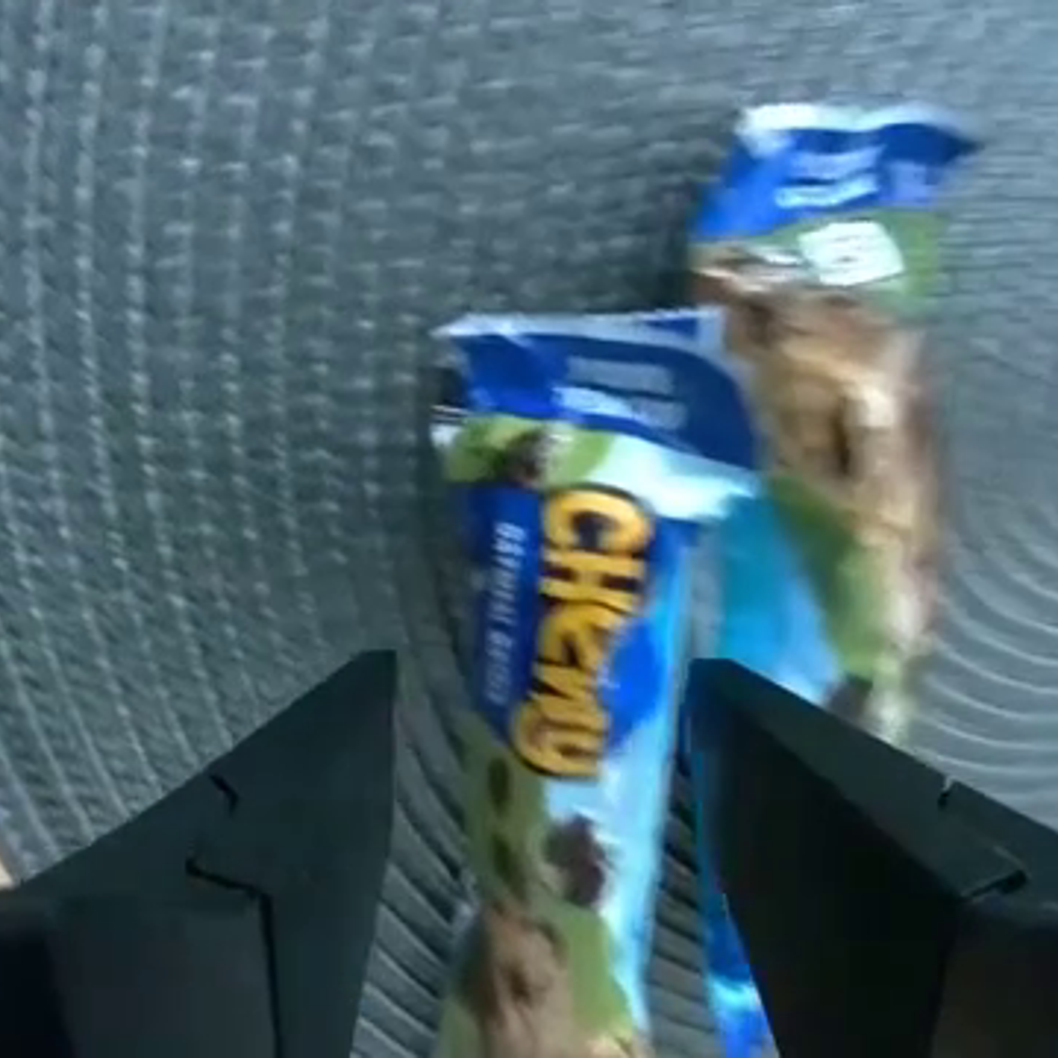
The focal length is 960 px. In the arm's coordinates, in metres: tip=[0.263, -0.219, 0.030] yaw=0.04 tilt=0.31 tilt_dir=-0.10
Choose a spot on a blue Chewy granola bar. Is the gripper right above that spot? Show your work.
Blue Chewy granola bar: at (562, 733)
Going straight down, the gripper lands at: (563, 704)
Offset right in the picture ≈ -0.001 m
Offset up in the picture ≈ -0.002 m
Picture right, in the arm's axes = (cos(yaw), sin(yaw)) = (cos(0.04), sin(0.04)) = (0.999, 0.040)
Picture up, in the arm's axes = (-sin(yaw), cos(yaw)) = (-0.040, 0.999)
Move = offset right * picture right + offset up * picture up = -0.001 * (0.999, 0.040) + (-0.002) * (-0.040, 0.999) = (-0.001, -0.002) m
Target = tip + move = (0.263, -0.219) + (-0.001, -0.002) = (0.262, -0.221) m
Length of the move = sqrt((-0.001)^2 + (-0.002)^2) = 0.002 m
Lined up (within 0.02 m)? 0.002 < 0.02, so yes
